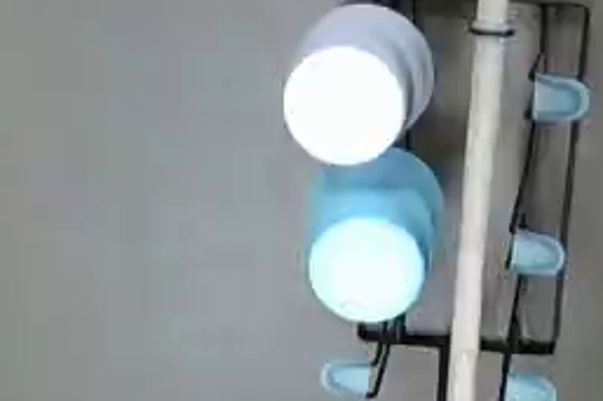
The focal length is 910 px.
Prompt: Quick check: width of the white cup?
Response: Best guess: 6.3 cm.

Prompt: Range to the white cup?
Response: Estimated at 41.4 cm.

